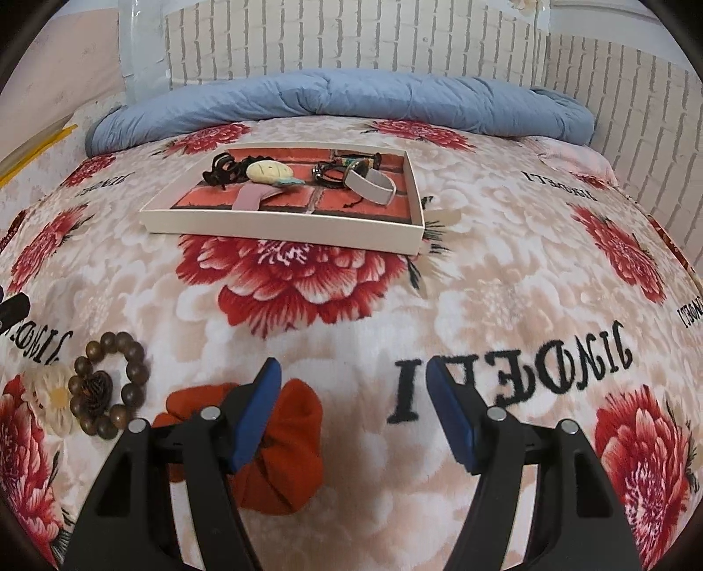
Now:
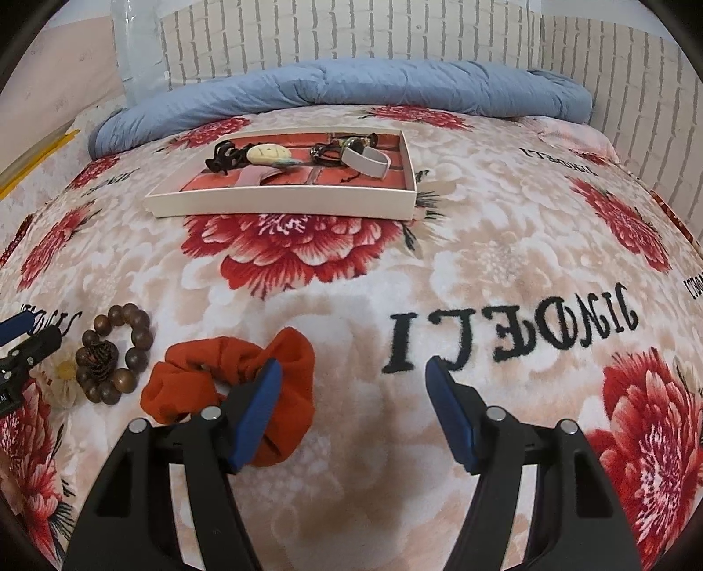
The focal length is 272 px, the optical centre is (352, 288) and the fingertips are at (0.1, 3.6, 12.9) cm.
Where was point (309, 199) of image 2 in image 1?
[312, 228]
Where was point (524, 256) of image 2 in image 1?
[527, 297]
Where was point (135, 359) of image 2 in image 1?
[131, 395]
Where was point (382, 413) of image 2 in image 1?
[388, 463]
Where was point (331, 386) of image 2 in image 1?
[338, 437]
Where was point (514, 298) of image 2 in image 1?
[516, 342]
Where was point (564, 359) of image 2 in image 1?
[561, 403]
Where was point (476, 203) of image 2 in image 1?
[481, 236]
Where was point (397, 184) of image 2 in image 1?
[402, 212]
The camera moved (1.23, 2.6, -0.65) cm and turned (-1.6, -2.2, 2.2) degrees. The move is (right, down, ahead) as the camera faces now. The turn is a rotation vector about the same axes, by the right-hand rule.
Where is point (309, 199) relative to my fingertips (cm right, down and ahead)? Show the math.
Match in image 1: (312, 228)
Lens distortion: too large to triangulate
Depth by eye ~ 25.4 cm
Right of the camera ~ -4.2 cm
Down from the camera ~ -8.8 cm
From the fingertips = (right, down, depth) - fingertips = (-4.2, -8.8, 25.4) - (0.1, 3.6, 12.9) = (-4.3, -12.4, 12.5) cm
If I closed now, would that point be between the fingertips? no
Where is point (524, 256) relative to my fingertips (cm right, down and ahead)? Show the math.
Match in image 1: (527, 297)
Lens distortion: too large to triangulate
Depth by eye ~ 22.5 cm
Right of the camera ~ 16.8 cm
Down from the camera ~ -3.1 cm
From the fingertips = (right, down, depth) - fingertips = (16.8, -3.1, 22.5) - (0.1, 3.6, 12.9) = (16.7, -6.7, 9.6) cm
If I closed now, would that point be between the fingertips? no
